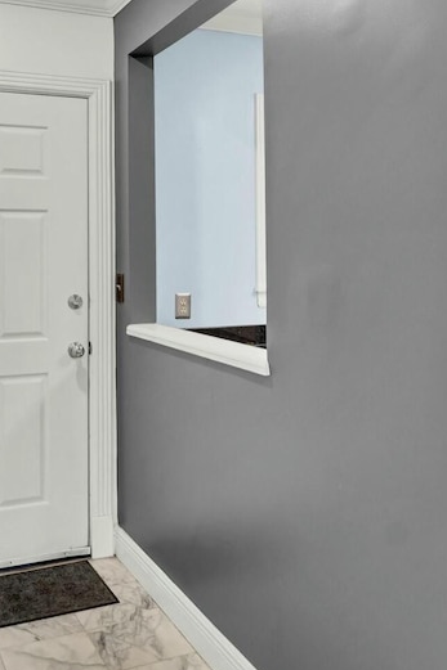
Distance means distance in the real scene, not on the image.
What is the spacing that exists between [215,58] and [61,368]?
5.25ft

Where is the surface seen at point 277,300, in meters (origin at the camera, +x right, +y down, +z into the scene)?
(0.14, -0.09, 2.14)

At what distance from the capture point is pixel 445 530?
1558 mm

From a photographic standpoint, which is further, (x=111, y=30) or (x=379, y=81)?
(x=111, y=30)

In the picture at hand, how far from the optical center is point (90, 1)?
3230 millimetres

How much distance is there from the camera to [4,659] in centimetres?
264

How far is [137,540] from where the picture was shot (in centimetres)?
328

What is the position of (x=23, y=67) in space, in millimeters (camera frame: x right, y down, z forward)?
(-808, -1081, 3165)

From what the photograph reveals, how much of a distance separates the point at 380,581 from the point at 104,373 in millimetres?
1902

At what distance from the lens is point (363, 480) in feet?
5.91

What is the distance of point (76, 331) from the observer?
3379mm

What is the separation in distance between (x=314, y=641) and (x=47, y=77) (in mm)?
2328

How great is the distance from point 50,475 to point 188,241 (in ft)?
3.86

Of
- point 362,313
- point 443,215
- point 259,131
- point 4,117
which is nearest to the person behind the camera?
point 443,215

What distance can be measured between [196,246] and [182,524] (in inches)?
53.8

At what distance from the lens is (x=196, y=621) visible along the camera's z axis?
8.79 feet

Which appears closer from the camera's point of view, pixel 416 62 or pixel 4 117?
pixel 416 62

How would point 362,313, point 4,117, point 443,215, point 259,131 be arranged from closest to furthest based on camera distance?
point 443,215, point 362,313, point 4,117, point 259,131

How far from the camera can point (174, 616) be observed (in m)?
2.87

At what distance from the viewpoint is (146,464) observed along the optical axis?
316 cm

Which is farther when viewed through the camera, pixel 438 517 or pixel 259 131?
pixel 259 131

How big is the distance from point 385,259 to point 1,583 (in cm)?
222

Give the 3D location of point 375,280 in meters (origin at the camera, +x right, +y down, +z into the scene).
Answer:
(0.32, -0.12, 1.72)
